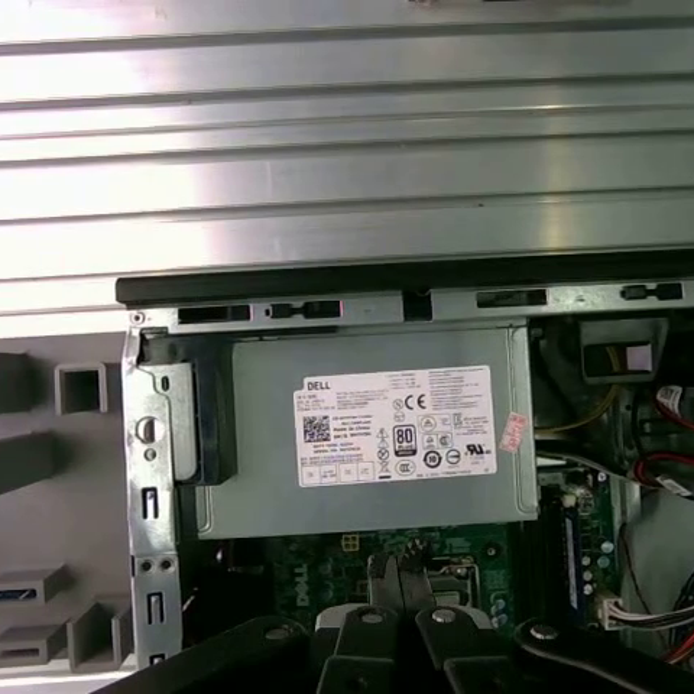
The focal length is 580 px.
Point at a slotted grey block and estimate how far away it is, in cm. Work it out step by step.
Position in the image: (20, 647)
Edges: (26, 626), (28, 665)
Apparent size = √((28 − 26)² + (665 − 626)²) = 39 px
Real size ≈ 2.3 cm
Distance from the camera = focal length × real size / apparent size = 580 × 2.3 / 39 = 34.2 cm
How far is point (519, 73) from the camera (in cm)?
38.8
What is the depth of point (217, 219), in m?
0.38
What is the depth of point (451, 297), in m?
0.21
